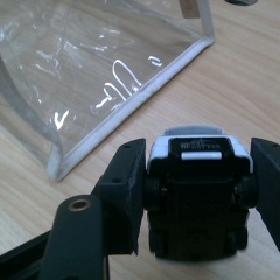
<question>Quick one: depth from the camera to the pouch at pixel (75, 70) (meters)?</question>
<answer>0.242 meters.</answer>
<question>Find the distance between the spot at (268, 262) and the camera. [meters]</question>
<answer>0.138 meters.</answer>
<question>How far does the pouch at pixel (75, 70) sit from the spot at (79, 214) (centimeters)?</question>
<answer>20.0 centimeters.</answer>
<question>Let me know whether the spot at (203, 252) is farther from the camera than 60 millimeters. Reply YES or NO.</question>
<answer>YES.</answer>
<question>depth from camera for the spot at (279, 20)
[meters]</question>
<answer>0.278 meters.</answer>
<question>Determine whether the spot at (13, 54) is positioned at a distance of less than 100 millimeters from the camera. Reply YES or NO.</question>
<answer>NO.</answer>
